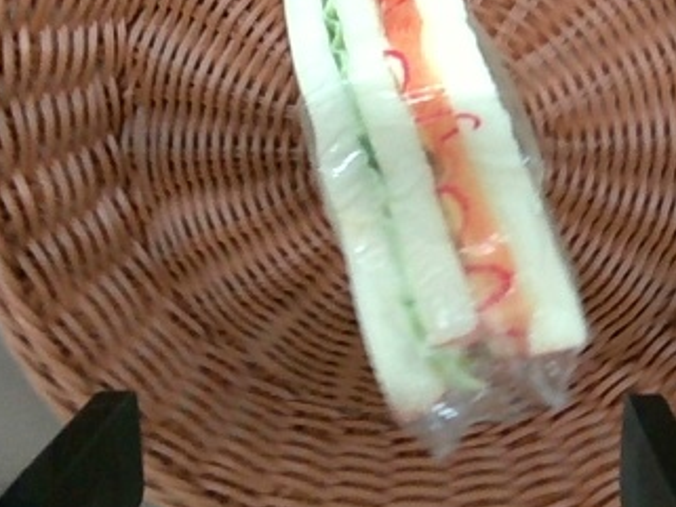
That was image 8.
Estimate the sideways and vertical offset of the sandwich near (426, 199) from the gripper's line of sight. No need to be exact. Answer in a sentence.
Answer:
Aiming the tool tip at the sandwich near (426, 199) without moving forward requires 7 mm right and 35 mm up.
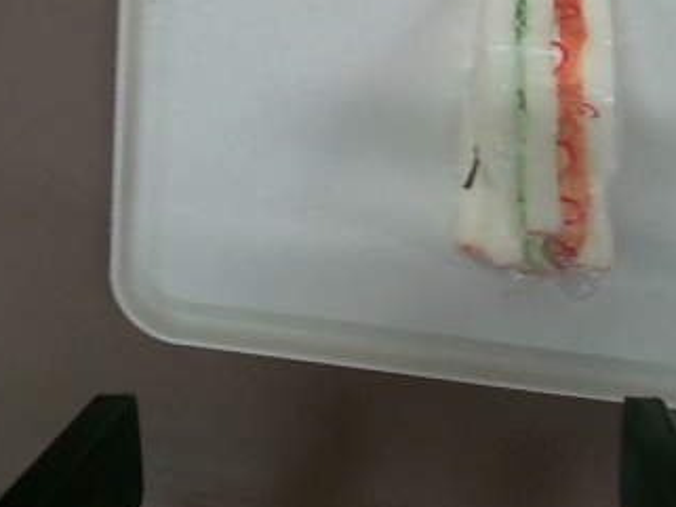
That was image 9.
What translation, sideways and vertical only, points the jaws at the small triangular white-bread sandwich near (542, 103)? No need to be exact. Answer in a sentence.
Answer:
The sideways and vertical offset from the gripper's axis to the small triangular white-bread sandwich near (542, 103) is 50 mm right and 41 mm up.
